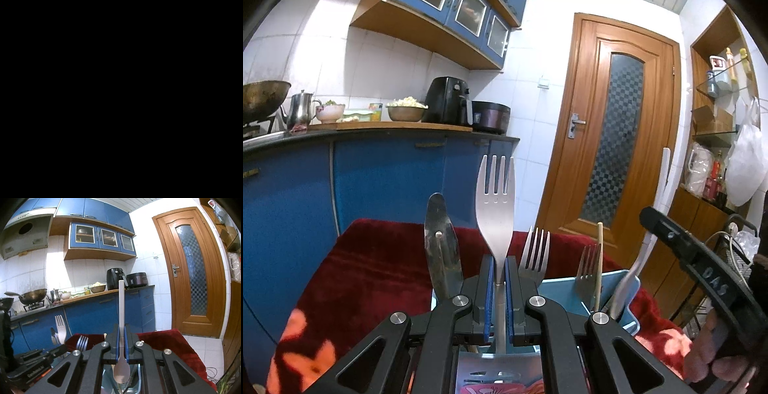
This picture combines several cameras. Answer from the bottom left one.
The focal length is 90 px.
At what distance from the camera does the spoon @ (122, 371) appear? Approximately 9.9cm.
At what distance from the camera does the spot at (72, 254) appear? Approximately 87.2cm.
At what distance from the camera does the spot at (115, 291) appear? Approximately 83.5cm.
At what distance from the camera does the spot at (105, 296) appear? Approximately 79.7cm.
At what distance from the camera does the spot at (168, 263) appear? Approximately 109.5cm.
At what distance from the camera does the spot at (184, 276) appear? Approximately 98.7cm.
